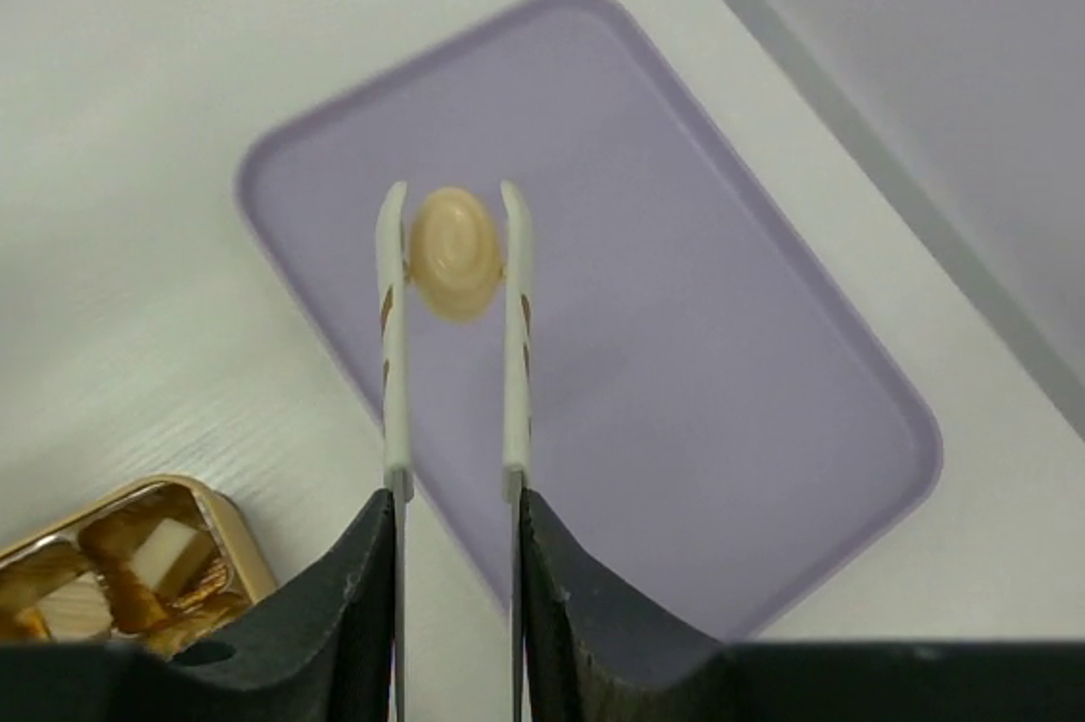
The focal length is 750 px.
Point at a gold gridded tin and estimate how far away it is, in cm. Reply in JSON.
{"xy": [64, 585], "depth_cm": 27.8}
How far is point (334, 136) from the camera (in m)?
0.357
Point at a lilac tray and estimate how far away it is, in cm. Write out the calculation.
Location: (733, 437)
Endpoints: (394, 68), (795, 598)
Apparent size = √((795 − 394)² + (598 − 68)²) = 665 px
Real size ≈ 31.5 cm
Depth = focal length × real size ÷ apparent size = 750 × 31.5 ÷ 665 = 35.5 cm
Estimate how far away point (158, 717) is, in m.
0.039
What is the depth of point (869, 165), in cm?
40.2
